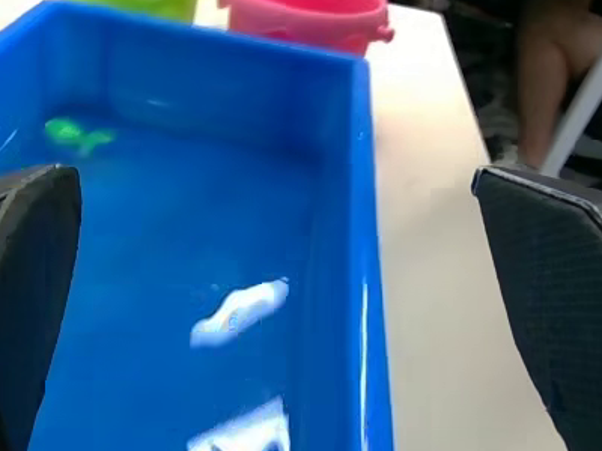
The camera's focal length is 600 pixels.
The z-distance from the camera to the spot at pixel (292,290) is 27.9 cm.
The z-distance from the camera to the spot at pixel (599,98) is 137.8 cm.
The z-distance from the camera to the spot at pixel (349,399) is 17.0 cm.
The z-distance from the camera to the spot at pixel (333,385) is 18.8 cm.
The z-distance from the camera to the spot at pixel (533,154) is 154.1 cm.
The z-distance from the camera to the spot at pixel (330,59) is 33.8 cm.
